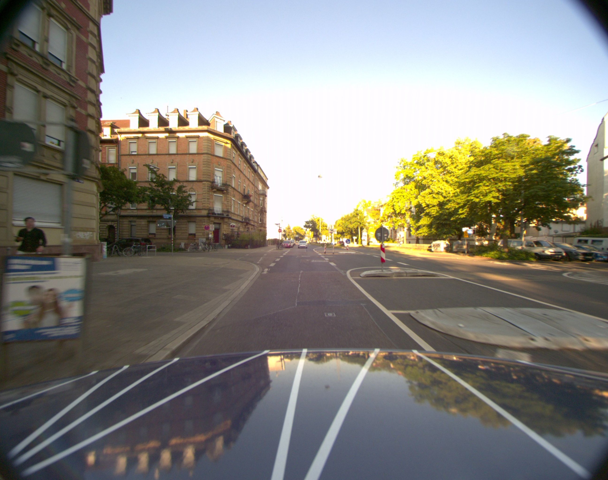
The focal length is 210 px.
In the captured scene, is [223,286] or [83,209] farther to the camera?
[83,209]

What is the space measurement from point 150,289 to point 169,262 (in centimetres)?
759

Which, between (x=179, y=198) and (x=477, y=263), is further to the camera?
(x=179, y=198)

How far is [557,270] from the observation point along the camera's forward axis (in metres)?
12.0

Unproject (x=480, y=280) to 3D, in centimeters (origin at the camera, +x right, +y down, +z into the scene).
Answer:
(690, 149, 840)

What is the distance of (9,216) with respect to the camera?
26.2ft

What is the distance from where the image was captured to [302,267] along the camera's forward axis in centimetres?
1249

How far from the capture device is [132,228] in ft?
95.9

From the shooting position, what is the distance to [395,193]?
41.7m

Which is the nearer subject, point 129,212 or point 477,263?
point 477,263

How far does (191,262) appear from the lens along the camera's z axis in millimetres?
13657

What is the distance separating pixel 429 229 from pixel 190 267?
33.0m

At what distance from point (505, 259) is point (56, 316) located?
86.5 feet

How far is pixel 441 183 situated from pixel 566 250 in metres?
15.8

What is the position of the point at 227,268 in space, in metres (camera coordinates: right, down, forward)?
(-4.06, 1.36, 11.11)

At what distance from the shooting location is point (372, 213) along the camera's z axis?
245 feet

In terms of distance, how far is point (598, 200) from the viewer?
32.0 m

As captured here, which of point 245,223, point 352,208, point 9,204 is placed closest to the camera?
point 9,204

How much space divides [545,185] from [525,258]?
20.2 feet

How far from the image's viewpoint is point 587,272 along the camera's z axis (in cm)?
1150

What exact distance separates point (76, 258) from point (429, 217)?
1484 inches

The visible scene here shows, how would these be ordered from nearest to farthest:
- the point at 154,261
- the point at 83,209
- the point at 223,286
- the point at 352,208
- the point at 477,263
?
1. the point at 223,286
2. the point at 83,209
3. the point at 154,261
4. the point at 477,263
5. the point at 352,208

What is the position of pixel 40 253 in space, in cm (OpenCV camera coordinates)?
(-722, 32, 582)
